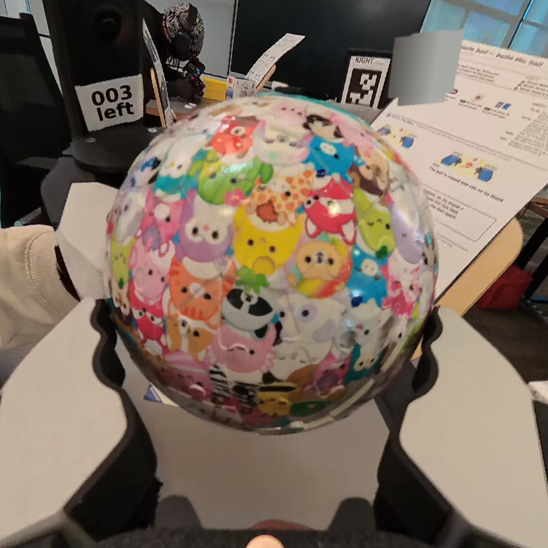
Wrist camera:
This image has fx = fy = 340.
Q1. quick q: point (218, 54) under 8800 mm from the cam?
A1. yes

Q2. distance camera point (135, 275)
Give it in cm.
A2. 9.8 cm

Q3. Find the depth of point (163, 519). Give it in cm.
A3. 5.1 cm

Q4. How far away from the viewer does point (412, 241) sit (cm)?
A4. 10.1 cm

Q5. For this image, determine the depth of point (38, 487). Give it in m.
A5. 0.056 m

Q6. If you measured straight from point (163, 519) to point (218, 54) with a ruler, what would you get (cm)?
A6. 540.0 cm

